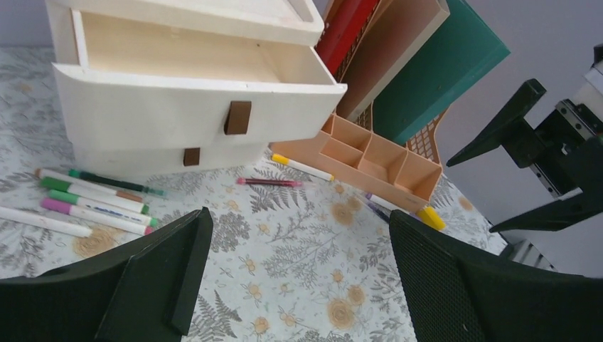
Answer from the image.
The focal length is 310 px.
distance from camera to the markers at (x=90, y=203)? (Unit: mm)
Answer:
369 mm
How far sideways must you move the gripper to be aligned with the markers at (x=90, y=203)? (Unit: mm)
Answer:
257 mm to the left
